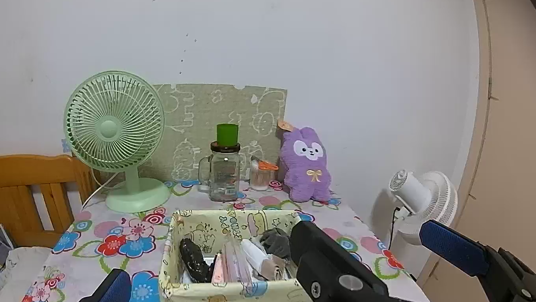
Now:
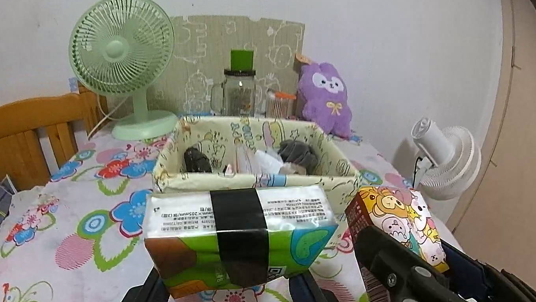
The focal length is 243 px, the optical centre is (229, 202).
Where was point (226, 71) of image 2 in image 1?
[212, 146]
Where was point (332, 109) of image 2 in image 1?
[312, 177]
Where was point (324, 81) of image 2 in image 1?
[304, 149]
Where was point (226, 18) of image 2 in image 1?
[212, 87]
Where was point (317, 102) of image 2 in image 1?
[297, 170]
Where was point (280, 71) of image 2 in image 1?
[263, 138]
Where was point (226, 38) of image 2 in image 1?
[212, 107]
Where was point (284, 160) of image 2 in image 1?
[266, 250]
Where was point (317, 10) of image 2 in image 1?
[299, 74]
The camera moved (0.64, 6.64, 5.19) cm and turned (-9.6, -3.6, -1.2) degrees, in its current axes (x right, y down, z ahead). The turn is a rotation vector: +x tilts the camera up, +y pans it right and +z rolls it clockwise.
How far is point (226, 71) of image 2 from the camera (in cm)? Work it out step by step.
In image 1: (212, 146)
Lens distortion: too large to triangulate
Depth ≈ 48.2 cm
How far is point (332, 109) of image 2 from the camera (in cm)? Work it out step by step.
In image 1: (312, 177)
Lens distortion: too large to triangulate
Depth ≈ 52.7 cm
